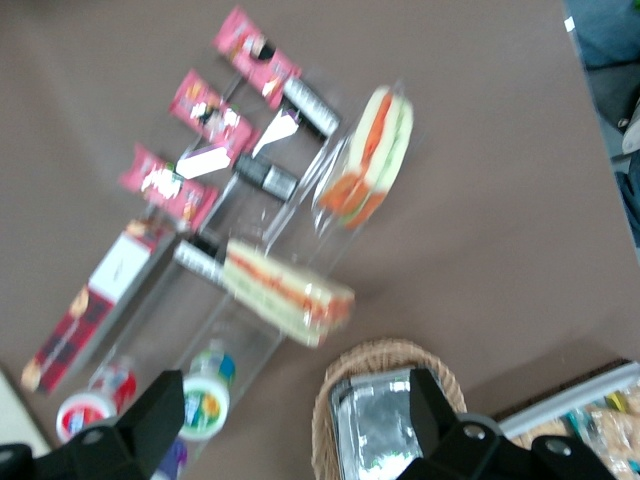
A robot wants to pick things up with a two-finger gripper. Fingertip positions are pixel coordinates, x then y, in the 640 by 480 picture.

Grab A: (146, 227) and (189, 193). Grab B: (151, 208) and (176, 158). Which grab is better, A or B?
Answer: B

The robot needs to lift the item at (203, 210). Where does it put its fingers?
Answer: [[159, 210], [186, 166]]

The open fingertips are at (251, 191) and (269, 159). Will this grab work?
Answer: Yes

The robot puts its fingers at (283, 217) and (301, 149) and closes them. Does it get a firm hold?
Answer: No

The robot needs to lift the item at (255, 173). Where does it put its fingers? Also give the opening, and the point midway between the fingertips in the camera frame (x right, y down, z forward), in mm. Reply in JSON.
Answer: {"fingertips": [[255, 197], [277, 159]], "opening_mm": 52, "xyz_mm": [-69, -74, 456]}

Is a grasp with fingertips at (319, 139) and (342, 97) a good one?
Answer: No

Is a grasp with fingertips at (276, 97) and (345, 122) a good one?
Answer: No

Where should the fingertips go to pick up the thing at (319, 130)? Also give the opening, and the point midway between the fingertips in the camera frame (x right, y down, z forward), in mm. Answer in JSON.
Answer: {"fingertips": [[293, 133], [324, 95]], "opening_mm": 58, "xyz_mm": [-18, -148, 452]}

